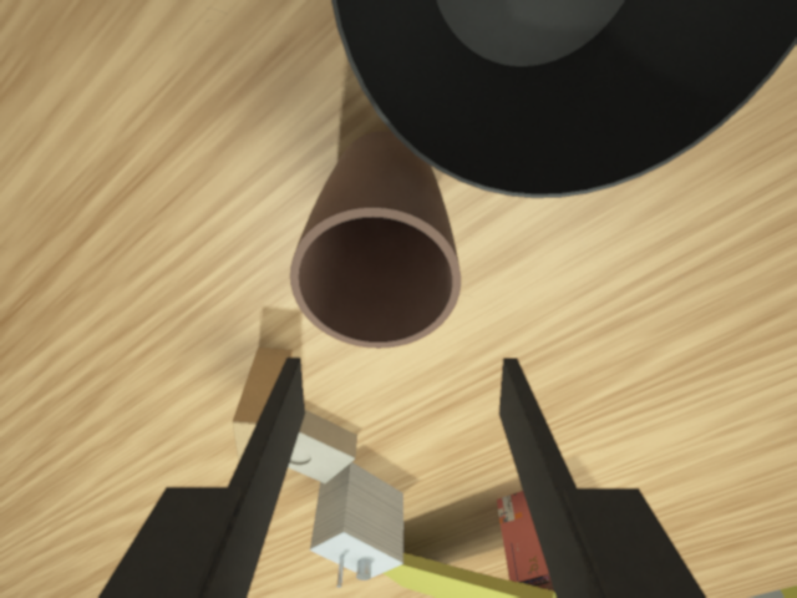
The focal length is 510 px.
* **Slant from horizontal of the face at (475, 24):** 0°
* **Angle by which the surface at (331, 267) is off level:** 87°
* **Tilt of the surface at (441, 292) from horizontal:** 89°
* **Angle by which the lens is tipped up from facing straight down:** 37°
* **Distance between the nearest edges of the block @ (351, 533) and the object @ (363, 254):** 24.3 cm
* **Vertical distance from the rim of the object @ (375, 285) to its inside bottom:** 10.3 cm
